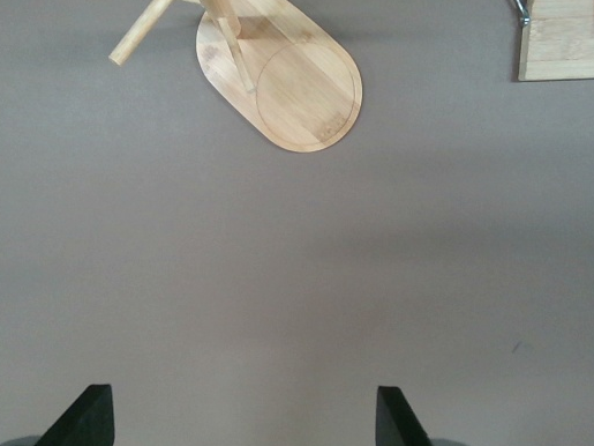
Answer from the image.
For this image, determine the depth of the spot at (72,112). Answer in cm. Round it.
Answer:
Roughly 55cm
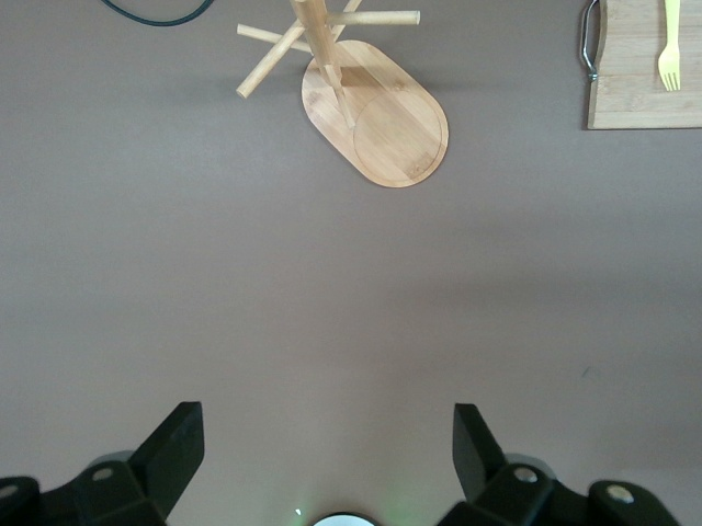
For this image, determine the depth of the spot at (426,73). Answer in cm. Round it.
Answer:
Roughly 57cm
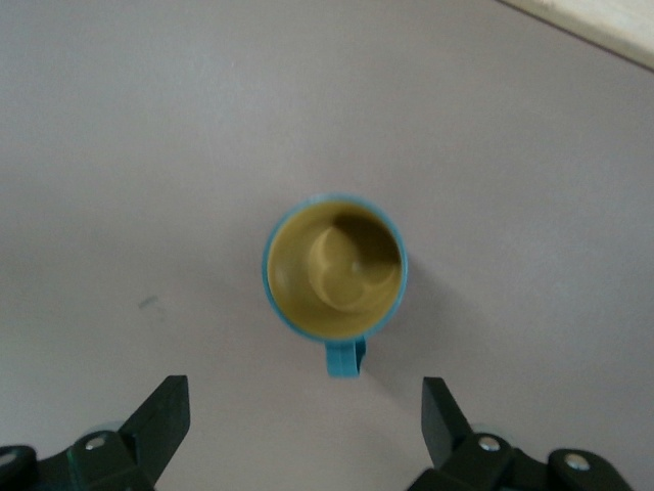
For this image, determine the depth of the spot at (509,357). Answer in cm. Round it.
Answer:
Roughly 29cm
